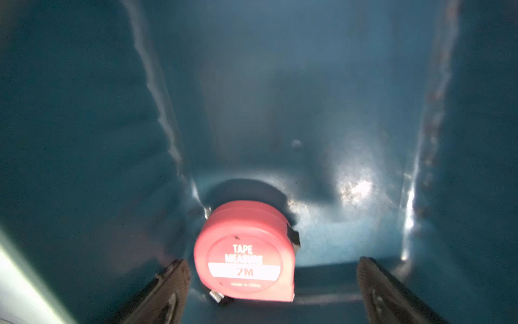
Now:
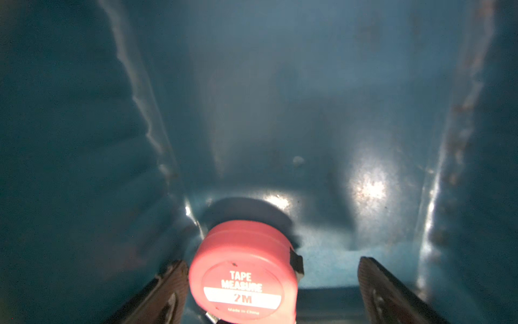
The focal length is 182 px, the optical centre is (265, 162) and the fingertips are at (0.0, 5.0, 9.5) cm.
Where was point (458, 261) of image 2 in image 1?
[438, 234]
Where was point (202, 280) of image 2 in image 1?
[207, 256]
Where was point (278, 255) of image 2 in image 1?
[276, 228]
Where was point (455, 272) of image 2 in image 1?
[436, 244]
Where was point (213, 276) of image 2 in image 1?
[217, 251]
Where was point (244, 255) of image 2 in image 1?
[246, 228]
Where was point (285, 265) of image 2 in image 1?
[283, 236]
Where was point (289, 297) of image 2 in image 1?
[287, 267]
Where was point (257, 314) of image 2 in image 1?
[258, 287]
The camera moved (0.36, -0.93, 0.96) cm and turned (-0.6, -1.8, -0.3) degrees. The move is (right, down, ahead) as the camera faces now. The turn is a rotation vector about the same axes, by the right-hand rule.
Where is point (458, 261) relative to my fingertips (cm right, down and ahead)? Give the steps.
Same point in image 1: (438, 234)
Lens distortion: small
With the camera's turn undone = (438, 234) rotated by (0.6, 1.8, 0.3) degrees = (448, 235)
Shift in y = 235 − 261 = -26 px
Pixels from centre = 235 − 162 = 73 px
Depth = (focal length × move down − pixels from centre × move ahead) ÷ shift = (182 × (-0.93) − 73 × 0.96) ÷ (-26) = (-169.26 − 70.08) ÷ (-26) = -239.34 ÷ (-26) = 9.2 cm
Right of the camera ≈ 9.8 cm
Down from the camera ≈ 4.7 cm
From the fingertips = (right, down, depth) − fingertips = (9.8, 4.7, 9.2) − (0.0, 5.0, 9.5) = (9.8, -0.3, -0.3) cm
Would closing now pinch that exact spot? no
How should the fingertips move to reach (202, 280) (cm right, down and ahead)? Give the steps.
Same point in image 1: (207, 256)
Lens distortion: small
With the camera's turn undone = (207, 256) rotated by (0.6, 1.8, 0.3) degrees = (213, 252)
Shift in y = 252 − 280 = -28 px
Pixels from centre = 252 − 162 = 90 px
Depth = (focal length × move down − pixels from centre × move ahead) ÷ shift = (182 × (-0.93) − 90 × 0.96) ÷ (-28) = (-169.26 − 86.4) ÷ (-28) = -255.66 ÷ (-28) = 9.1 cm
Right of the camera ≈ -3.2 cm
Down from the camera ≈ 5.6 cm
From the fingertips = (right, down, depth) − fingertips = (-3.2, 5.6, 9.1) − (0.0, 5.0, 9.5) = (-3.2, 0.6, -0.4) cm
Would closing now pinch that exact spot? maybe
